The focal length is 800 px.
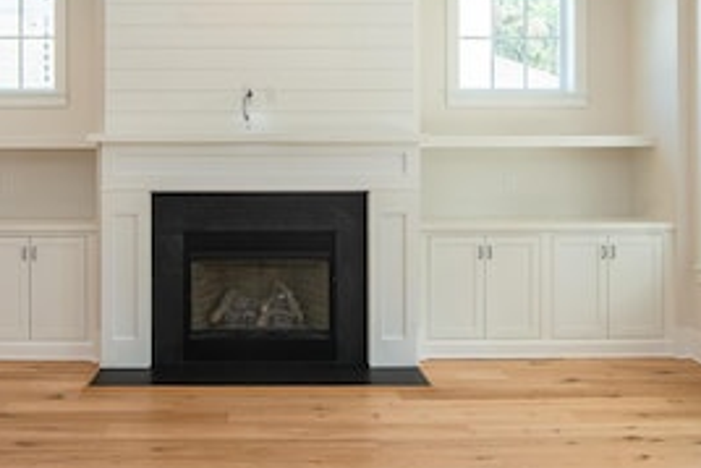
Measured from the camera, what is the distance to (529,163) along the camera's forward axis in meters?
5.68

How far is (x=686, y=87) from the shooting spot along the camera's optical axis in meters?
5.09

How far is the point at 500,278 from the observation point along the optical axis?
5.18 m

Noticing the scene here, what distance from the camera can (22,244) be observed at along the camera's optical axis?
15.8 feet

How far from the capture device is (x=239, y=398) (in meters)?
4.32

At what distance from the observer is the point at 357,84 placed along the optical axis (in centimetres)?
479

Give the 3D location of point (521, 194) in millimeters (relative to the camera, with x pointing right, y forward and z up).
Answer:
(1164, 5692, 295)

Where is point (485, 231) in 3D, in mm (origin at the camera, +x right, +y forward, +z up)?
(818, 5114, 37)

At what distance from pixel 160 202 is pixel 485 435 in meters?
2.23

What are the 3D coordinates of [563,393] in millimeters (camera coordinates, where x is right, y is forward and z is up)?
(1112, 4525, -825)

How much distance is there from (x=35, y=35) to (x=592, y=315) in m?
4.11

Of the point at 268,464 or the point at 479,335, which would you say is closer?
the point at 268,464

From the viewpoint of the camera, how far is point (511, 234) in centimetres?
515

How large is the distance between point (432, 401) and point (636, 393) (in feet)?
3.65

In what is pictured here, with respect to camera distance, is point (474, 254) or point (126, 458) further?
point (474, 254)

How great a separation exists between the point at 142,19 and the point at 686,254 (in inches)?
143

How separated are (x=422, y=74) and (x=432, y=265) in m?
1.34

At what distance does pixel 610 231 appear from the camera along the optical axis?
521 cm

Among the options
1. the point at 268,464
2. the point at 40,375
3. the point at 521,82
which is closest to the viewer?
the point at 268,464

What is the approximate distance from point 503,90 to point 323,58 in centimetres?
148

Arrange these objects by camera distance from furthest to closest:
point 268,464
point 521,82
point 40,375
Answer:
1. point 521,82
2. point 40,375
3. point 268,464

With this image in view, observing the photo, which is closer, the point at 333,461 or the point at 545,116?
the point at 333,461

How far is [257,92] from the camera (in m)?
4.72
